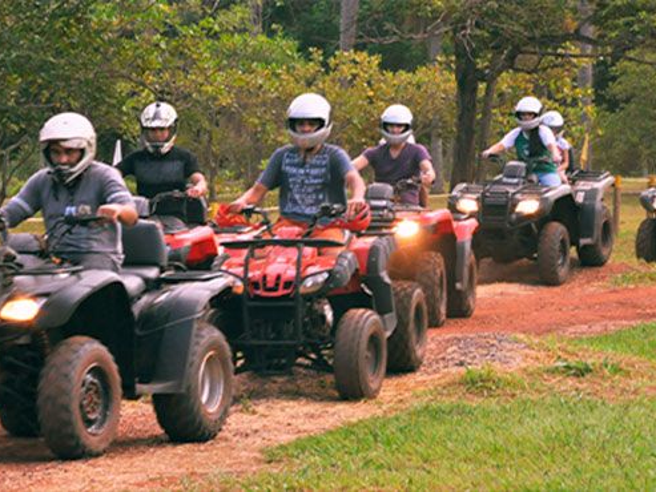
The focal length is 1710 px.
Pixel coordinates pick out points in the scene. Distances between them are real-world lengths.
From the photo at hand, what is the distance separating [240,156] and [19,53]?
20.1m

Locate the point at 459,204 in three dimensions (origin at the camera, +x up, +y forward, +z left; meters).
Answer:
(0.53, 21.58, -1.66)

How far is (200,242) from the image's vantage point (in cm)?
1436

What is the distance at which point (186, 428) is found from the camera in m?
10.4

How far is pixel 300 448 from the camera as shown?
9.87 metres

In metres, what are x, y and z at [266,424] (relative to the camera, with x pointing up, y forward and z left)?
(-1.18, 11.26, 0.40)

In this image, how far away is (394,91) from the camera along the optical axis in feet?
141

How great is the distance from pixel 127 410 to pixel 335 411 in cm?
154

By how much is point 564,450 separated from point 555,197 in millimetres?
12771

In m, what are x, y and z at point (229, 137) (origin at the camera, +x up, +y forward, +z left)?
(2.94, 46.50, 2.67)

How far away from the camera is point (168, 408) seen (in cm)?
1036

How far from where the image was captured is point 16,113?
93.7 feet

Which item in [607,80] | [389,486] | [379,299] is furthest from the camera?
[607,80]

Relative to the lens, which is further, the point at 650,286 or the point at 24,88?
the point at 24,88

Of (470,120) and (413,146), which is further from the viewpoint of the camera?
(470,120)

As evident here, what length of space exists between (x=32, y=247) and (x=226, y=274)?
1795 mm

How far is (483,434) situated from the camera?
987cm

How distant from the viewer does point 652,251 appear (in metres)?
24.3

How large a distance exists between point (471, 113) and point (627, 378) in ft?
67.2

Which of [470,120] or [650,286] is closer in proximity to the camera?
[650,286]

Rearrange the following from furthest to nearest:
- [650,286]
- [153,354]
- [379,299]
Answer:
[650,286]
[379,299]
[153,354]

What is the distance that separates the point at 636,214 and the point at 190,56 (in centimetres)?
1641

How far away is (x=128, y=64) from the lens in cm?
2966
